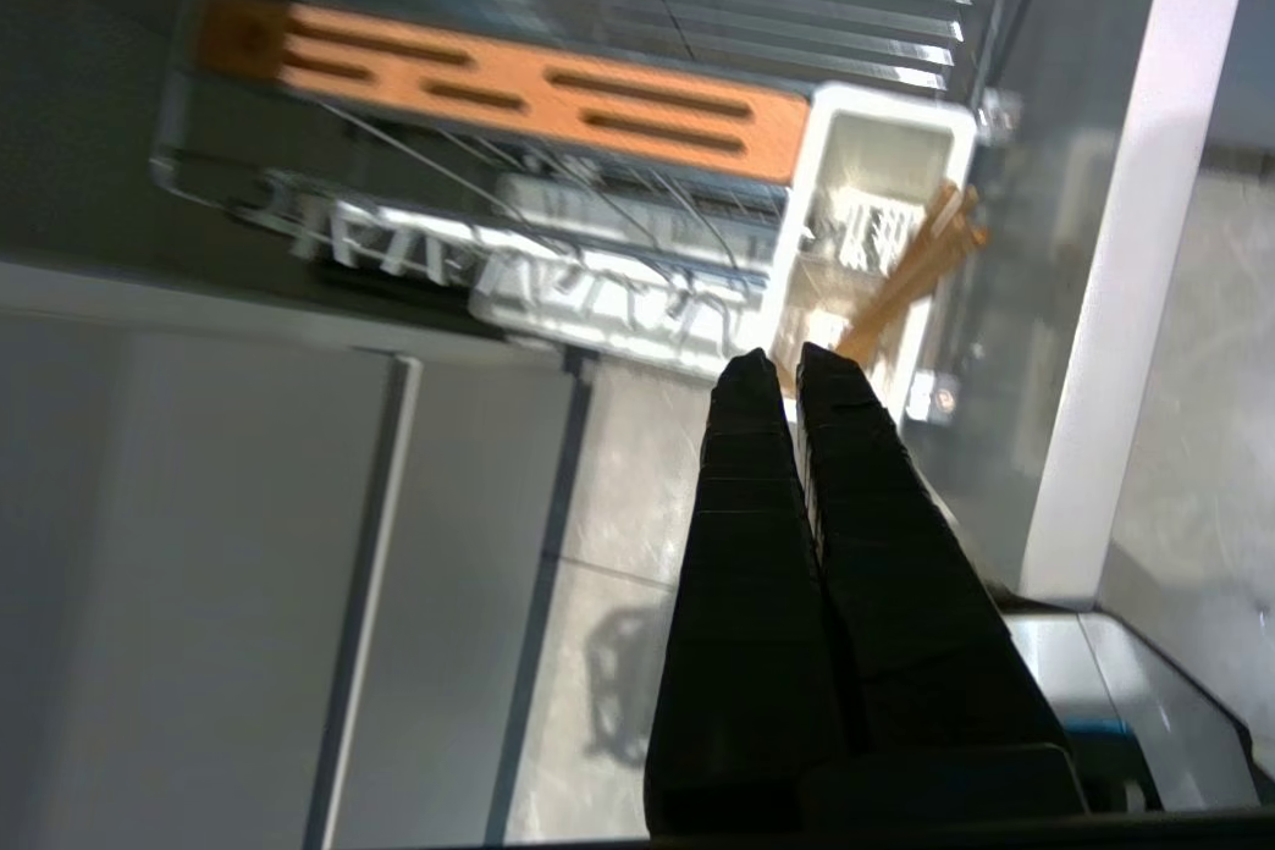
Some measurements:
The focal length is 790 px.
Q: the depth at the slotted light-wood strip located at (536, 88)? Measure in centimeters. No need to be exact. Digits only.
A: 40
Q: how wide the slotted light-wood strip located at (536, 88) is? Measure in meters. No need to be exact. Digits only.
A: 0.04
